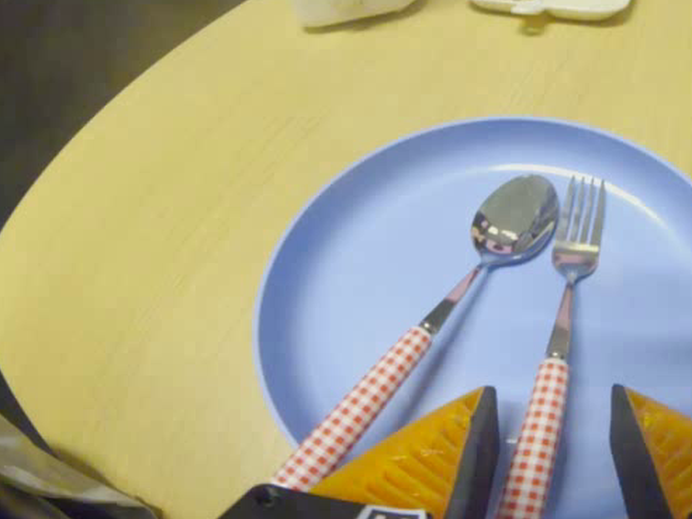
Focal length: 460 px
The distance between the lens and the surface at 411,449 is 4.7 in.
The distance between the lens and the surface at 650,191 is 7.1 in.
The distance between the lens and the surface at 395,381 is 6.6 in.
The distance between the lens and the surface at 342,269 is 8.9 in.
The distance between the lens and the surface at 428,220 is 8.9 in.
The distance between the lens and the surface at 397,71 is 12.7 in.
